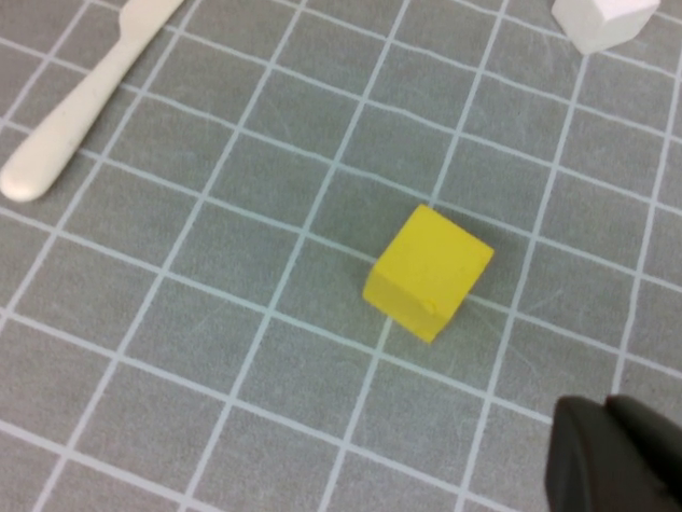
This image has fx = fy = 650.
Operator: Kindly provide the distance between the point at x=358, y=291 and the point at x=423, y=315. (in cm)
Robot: 3.7 cm
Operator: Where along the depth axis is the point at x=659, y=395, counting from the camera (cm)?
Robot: 26.5 cm
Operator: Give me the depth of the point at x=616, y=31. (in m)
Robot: 0.323 m
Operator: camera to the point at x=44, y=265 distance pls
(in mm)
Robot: 262 mm
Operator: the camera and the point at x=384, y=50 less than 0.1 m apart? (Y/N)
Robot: N
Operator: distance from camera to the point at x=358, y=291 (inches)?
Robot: 10.6 in
